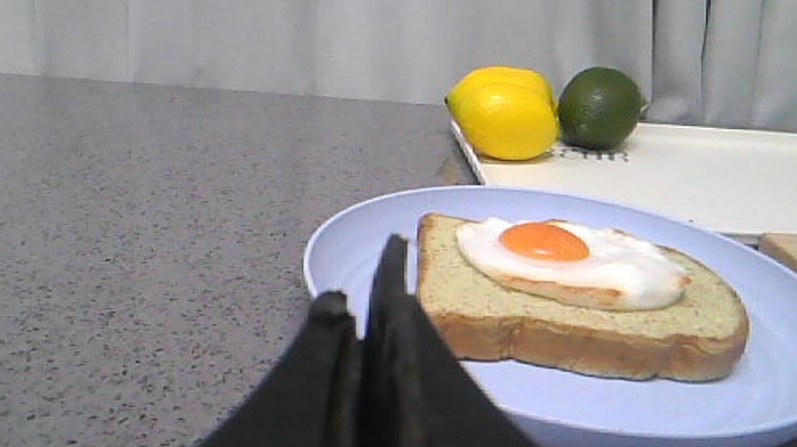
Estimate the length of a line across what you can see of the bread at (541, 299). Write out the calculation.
Actual span ≈ 13.5 cm
Endpoints: (417, 281), (748, 331)
Span in pixels = √((748 - 417)² + (331 - 281)²) = 335 px
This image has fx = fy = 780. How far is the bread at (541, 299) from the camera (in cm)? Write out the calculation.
Distance = focal length · actual span / span in pixels = 780 · 13.5 / 335 = 31.4 cm
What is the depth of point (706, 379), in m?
0.312
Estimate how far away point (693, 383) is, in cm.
31.1
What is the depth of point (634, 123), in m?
0.650
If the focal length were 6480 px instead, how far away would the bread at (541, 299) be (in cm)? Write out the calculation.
Distance = focal length · actual span / span in pixels = 6480 · 13.5 / 335 = 261.1 cm
